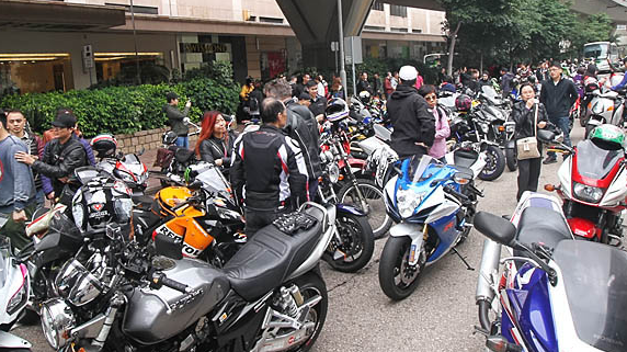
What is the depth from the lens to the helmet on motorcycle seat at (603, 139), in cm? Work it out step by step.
Edges: (587, 136), (625, 141)
True span parallel to the image plane ~ 32.5 cm
Apparent span = sqrt((625 - 587)**2 + (141 - 136)**2) = 38 px
Focal length ~ 480 px
Depth = focal length * true span / apparent span = 480 * 32.5 / 38 = 410.5 cm
